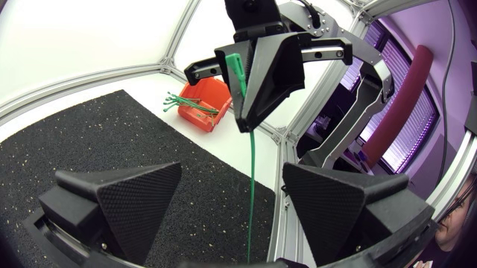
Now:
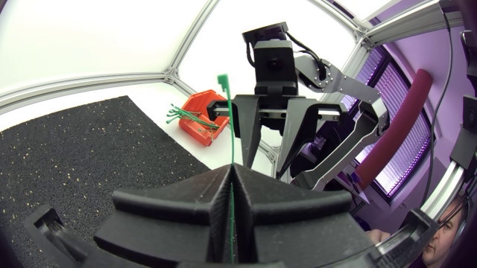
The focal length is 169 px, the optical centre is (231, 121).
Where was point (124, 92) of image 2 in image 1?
[119, 87]
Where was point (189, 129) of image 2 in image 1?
[189, 116]
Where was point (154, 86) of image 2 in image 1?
[151, 78]
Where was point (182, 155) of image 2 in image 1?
[183, 143]
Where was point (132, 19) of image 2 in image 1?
[120, 13]
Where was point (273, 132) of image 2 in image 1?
[278, 113]
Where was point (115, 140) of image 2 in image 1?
[113, 134]
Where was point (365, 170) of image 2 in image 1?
[371, 149]
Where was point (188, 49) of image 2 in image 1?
[182, 37]
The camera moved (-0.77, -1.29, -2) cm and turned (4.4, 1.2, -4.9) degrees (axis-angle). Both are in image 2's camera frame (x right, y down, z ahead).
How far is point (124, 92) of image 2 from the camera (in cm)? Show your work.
Match in image 1: (119, 87)
Lens distortion: too large to triangulate
Depth by eye ≈ 53.1 cm
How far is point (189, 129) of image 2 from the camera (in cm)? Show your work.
Match in image 1: (189, 116)
Lens distortion: small
Without the rotation = (189, 116) rotated by (-4.4, -1.2, 4.9) degrees = (185, 125)
Disparity in x = 185 − 189 = -4 px, too small to triangulate
Depth by eye ≈ 54.6 cm
